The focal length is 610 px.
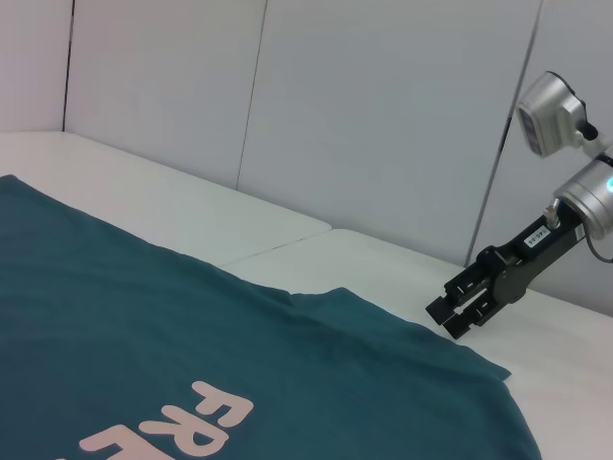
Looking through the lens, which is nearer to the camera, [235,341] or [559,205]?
[235,341]

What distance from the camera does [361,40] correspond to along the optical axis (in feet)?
2.890

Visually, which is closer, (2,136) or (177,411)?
(177,411)

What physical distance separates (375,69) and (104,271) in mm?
491

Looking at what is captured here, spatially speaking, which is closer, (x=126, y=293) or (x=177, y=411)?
(x=177, y=411)

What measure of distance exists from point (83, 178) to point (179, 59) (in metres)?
0.274

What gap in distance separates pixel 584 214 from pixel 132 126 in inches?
31.38

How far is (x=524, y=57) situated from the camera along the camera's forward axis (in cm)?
78.9

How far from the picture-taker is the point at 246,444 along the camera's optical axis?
1.239 feet

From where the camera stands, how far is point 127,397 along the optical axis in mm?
398

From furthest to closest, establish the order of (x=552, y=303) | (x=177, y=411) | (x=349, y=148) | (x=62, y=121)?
1. (x=62, y=121)
2. (x=349, y=148)
3. (x=552, y=303)
4. (x=177, y=411)

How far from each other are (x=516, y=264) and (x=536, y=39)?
14.04 inches

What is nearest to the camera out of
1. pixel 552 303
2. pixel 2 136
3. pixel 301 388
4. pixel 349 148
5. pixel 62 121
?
pixel 301 388

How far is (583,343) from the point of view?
66.4 cm

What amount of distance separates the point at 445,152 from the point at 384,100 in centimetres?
11.4

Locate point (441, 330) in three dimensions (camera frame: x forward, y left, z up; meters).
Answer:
(0.618, -0.135, -0.101)

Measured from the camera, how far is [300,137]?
0.949 meters

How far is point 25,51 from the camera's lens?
3.429 ft

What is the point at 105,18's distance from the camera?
1078 millimetres

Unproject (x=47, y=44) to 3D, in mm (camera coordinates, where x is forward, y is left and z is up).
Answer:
(1076, 450, 323)

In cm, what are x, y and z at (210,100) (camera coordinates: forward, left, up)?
(101.3, 15.7, 21.2)

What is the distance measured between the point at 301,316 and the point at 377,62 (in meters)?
0.460

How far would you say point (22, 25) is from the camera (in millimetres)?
1027
